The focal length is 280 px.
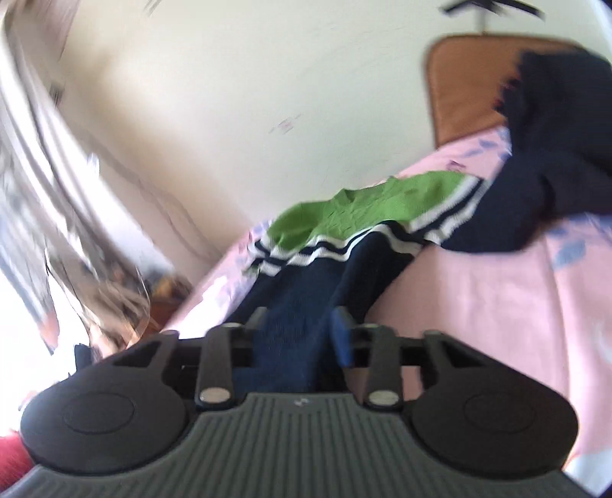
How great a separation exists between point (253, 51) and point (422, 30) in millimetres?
359

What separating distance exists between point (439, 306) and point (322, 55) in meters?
0.510

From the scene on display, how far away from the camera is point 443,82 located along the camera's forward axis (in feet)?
1.395

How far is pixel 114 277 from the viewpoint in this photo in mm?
937

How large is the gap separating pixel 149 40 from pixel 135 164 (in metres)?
0.466

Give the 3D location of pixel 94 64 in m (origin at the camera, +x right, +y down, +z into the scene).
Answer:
(-0.722, -0.620, 0.645)

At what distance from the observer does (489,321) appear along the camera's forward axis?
189 millimetres

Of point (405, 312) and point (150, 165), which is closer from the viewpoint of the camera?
point (405, 312)

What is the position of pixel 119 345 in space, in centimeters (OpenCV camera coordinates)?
(-55.2, 30.8, 69.3)

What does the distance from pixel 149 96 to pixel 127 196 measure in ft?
1.131

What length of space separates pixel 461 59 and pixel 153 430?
594mm

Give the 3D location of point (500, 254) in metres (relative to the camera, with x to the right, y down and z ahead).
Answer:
(0.191, 0.011, 0.227)

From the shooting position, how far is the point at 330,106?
55.5cm

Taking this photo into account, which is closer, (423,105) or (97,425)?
(97,425)

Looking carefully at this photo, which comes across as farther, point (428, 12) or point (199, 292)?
point (199, 292)

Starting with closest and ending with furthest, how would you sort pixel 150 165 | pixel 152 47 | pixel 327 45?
1. pixel 327 45
2. pixel 152 47
3. pixel 150 165

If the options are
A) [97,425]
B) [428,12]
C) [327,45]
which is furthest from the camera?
[327,45]

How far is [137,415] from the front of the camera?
44mm

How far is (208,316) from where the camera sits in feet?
1.827

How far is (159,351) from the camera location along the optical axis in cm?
7.2

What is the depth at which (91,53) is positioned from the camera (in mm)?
614

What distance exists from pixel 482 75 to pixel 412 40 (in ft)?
0.479

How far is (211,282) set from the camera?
739 millimetres
